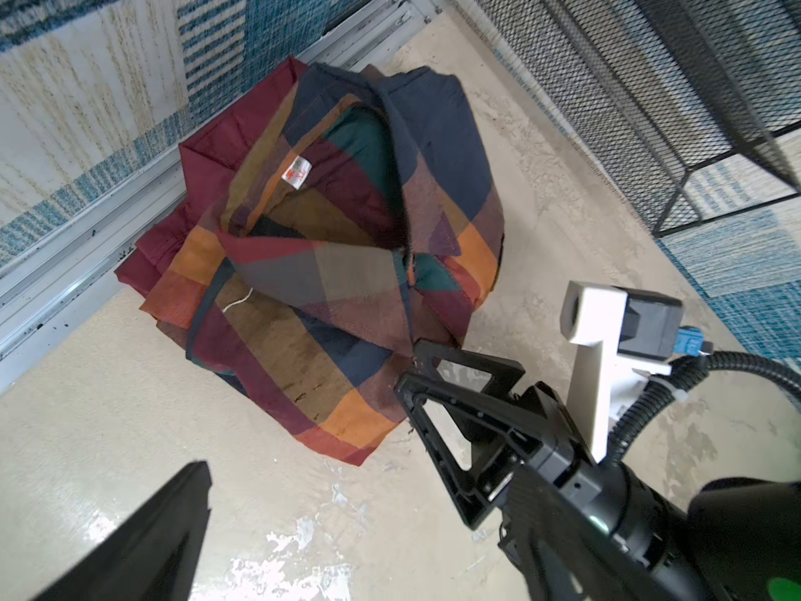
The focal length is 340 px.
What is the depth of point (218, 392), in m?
0.262
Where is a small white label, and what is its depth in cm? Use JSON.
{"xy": [298, 171], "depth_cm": 23.9}
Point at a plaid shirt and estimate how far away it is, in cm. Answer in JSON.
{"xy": [338, 291], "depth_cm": 21.5}
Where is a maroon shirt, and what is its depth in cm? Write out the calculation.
Location: (236, 123)
Opposite edges: (221, 376), (445, 74)
Apparent span = √((445 - 221)² + (376 - 74)²) = 376 px
Physical span ≈ 28.2 cm
Depth = focal length · physical span / apparent span = 340 · 28.2 / 376 = 25.5 cm
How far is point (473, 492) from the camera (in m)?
0.178
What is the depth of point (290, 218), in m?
0.242
